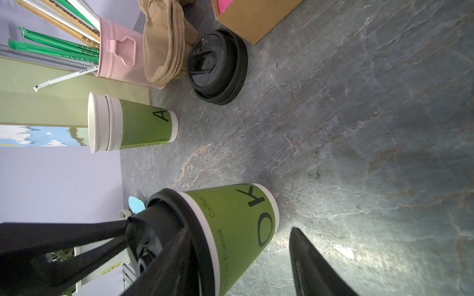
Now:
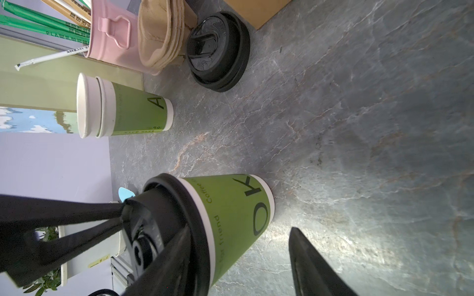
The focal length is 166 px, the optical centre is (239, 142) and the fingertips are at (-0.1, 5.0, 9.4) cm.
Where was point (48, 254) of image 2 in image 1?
[59, 275]
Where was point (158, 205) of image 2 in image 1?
[160, 220]
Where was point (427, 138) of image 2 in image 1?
[425, 154]
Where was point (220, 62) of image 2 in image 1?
[218, 78]
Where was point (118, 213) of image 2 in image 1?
[123, 231]
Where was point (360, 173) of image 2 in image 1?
[358, 188]
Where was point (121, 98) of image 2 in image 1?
[128, 114]
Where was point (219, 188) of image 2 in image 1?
[222, 201]
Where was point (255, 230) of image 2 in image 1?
[260, 241]
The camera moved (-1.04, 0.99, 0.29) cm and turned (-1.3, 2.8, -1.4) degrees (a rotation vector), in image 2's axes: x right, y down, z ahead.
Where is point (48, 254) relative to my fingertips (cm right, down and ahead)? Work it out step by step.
Same point in image 1: (59, 275)
Lens distortion: small, but non-square pixels can throw off triangulation
Depth ≈ 11.8 cm
Right of the camera ≈ -13.6 cm
Down from the camera ≈ 7.4 cm
Offset = (right, down, depth) - fingertips = (-13.6, 7.4, 11.8) - (-0.1, 5.0, 9.4) = (-13.5, 2.4, 2.4) cm
Is that point where the fingertips would close? no
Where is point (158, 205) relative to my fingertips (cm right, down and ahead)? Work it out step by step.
Same point in image 1: (160, 220)
Lens distortion: small, but non-square pixels can throw off triangulation
Depth ≈ 10.3 cm
Right of the camera ≈ -5.1 cm
Down from the camera ≈ 3.7 cm
Offset = (right, down, depth) - fingertips = (-5.1, 3.7, 10.3) - (-0.1, 5.0, 9.4) = (-5.0, -1.3, 0.9) cm
Is that point where the fingertips would close? maybe
